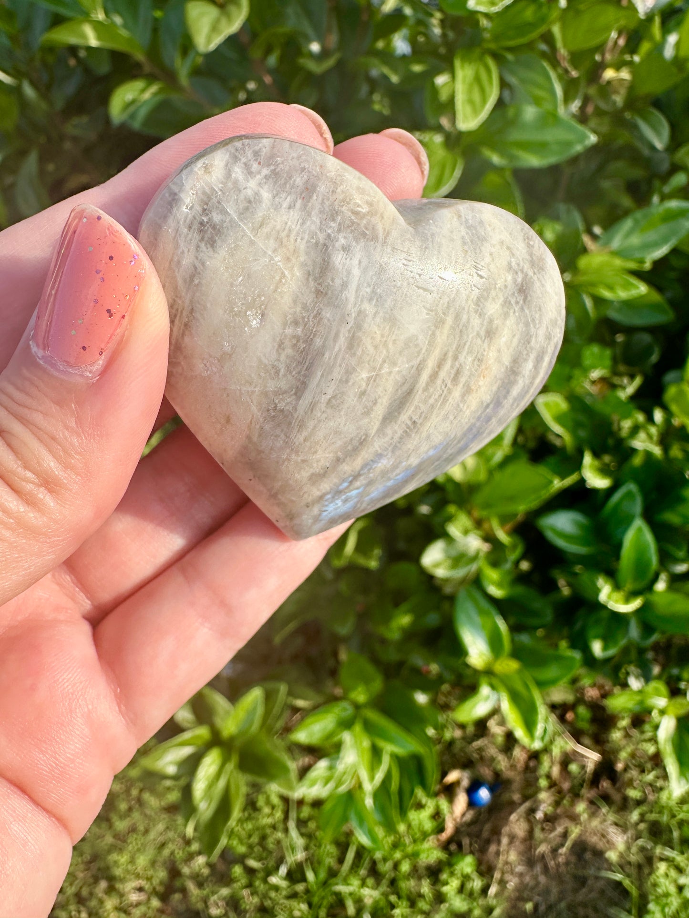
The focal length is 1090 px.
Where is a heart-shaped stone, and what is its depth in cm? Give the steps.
Location: (341, 326)
Edges: (138, 234), (532, 396)
Size in the image = sqrt((532 - 138)^2 + (396 - 234)^2) = 426 px
Real size: about 6.0 cm
Distance = focal length * real size / size in the image = 1090 * 6.0 / 426 = 15.4 cm
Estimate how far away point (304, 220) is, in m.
0.150
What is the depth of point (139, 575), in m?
0.190
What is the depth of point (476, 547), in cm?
19.0
